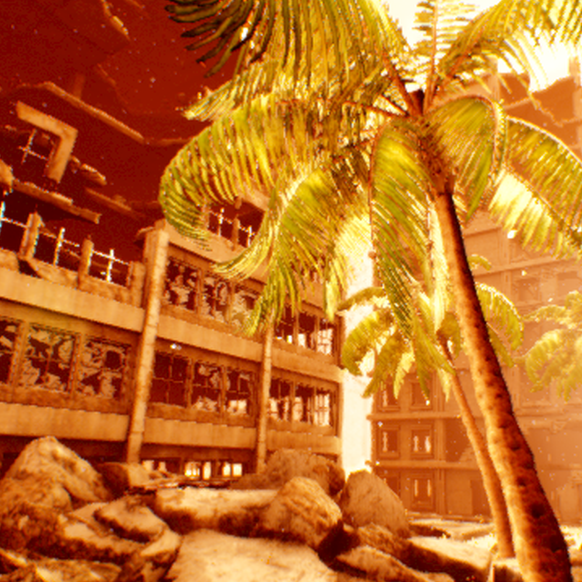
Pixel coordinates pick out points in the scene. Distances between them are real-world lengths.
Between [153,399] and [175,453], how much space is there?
50.7ft

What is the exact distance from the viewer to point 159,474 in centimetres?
1332

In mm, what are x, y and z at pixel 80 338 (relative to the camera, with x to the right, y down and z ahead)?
(-5324, 1257, 14080)

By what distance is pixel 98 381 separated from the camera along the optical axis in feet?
73.7

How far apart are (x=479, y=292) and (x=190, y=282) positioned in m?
10.9

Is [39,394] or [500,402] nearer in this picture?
[500,402]

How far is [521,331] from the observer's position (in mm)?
15670

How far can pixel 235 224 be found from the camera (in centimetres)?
1931

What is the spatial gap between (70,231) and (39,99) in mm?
5924

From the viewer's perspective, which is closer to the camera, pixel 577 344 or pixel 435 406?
pixel 577 344

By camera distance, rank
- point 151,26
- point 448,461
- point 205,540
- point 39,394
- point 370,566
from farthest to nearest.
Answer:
point 448,461 → point 151,26 → point 39,394 → point 205,540 → point 370,566

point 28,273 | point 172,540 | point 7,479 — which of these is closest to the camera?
point 172,540

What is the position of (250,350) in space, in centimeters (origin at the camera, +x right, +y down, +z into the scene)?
(-132, 217, 1857)

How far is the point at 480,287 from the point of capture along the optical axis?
17.2 m

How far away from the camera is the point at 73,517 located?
8.62 meters

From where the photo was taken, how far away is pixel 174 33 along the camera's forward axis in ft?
81.1

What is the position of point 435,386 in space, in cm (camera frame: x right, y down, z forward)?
(975, 645, 3350)

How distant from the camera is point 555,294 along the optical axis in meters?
30.3

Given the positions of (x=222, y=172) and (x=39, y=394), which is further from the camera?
(x=39, y=394)

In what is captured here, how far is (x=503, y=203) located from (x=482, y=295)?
1096 cm

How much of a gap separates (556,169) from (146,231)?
13831 millimetres

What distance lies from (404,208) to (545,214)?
113 inches

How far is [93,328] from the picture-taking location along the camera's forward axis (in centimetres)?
1437
